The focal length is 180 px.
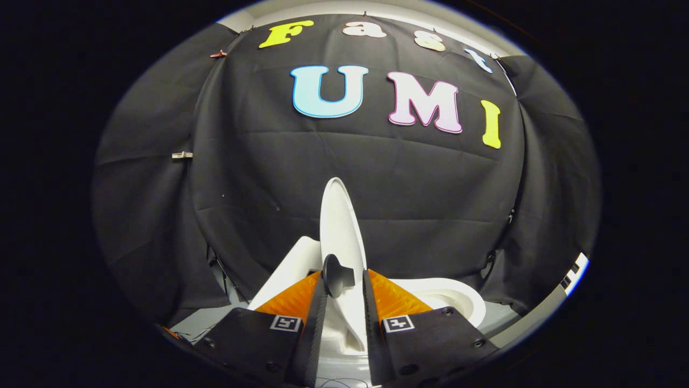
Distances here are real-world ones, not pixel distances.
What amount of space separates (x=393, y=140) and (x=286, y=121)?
0.45 metres

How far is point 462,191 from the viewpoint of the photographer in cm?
74.1

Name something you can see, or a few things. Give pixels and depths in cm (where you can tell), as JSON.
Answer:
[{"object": "white toilet lid", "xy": [340, 225]}, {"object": "black cloth booth wall", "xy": [258, 177], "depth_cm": 67.3}, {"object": "white tank", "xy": [290, 263], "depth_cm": 38.2}, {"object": "black knob", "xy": [336, 275]}]

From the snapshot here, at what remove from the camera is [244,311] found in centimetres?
6.5

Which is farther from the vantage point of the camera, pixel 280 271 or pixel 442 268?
pixel 442 268

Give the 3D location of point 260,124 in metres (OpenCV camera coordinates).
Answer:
(-0.370, -0.369, 0.606)

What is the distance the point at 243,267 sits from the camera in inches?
31.44

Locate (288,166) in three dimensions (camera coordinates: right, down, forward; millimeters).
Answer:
(-244, -161, 670)

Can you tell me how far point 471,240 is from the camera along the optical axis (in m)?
0.83

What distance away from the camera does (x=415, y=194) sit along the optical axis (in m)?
0.74

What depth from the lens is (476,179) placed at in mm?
727

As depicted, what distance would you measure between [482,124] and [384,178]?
0.66 m

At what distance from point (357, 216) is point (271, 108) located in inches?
25.67

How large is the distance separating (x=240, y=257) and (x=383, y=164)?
35.54 inches

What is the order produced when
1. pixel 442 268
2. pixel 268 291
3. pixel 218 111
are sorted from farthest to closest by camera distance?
pixel 442 268
pixel 218 111
pixel 268 291

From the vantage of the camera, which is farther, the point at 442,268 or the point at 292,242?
the point at 442,268

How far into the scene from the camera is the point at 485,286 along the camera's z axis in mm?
865

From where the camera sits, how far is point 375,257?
32.17 inches
